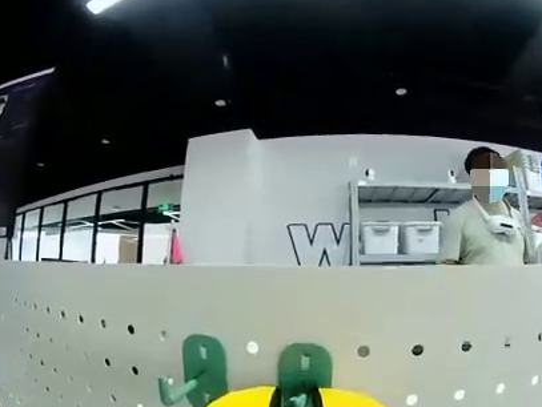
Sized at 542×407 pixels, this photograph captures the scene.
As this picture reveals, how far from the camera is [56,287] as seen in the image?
0.162 meters

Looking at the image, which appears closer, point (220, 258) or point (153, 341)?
point (153, 341)

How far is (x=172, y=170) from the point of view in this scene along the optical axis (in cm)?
383.3

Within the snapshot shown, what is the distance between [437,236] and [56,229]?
596.1cm

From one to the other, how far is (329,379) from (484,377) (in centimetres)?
8.0

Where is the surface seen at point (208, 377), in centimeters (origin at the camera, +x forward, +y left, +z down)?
(11.9, 3.3, 8.5)

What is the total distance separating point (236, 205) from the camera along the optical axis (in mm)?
2672

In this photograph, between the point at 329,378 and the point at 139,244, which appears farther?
the point at 139,244

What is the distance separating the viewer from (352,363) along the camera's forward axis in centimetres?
10.6

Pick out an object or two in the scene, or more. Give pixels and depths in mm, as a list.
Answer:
- hanging hook (199,374): 121 mm
- plate (489,381): 85 mm

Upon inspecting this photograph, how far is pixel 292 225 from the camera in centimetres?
268.7

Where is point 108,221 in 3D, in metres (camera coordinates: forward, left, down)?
(3.945, 2.576, 0.176)

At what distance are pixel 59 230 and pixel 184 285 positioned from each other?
578.6cm

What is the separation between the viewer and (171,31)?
1.871m

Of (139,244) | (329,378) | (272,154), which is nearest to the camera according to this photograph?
(329,378)

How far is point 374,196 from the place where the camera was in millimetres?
2282

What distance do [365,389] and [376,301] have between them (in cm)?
4.2

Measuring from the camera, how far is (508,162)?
1.971 metres
